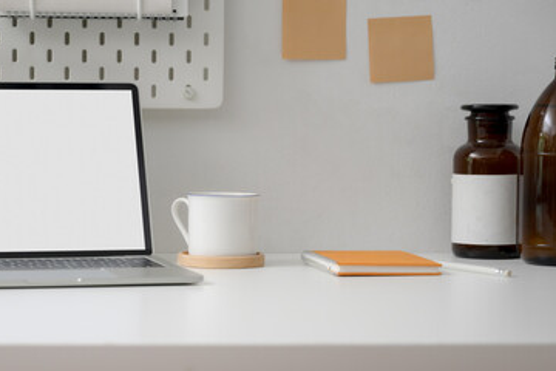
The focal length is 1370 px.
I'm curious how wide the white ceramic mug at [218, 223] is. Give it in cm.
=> 8.8
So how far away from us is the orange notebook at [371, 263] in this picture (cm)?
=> 139.9
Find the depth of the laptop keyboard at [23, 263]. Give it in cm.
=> 141.6
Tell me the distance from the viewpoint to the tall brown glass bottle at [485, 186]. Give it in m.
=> 1.520
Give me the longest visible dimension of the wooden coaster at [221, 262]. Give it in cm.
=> 9.3
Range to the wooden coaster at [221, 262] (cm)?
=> 144.4
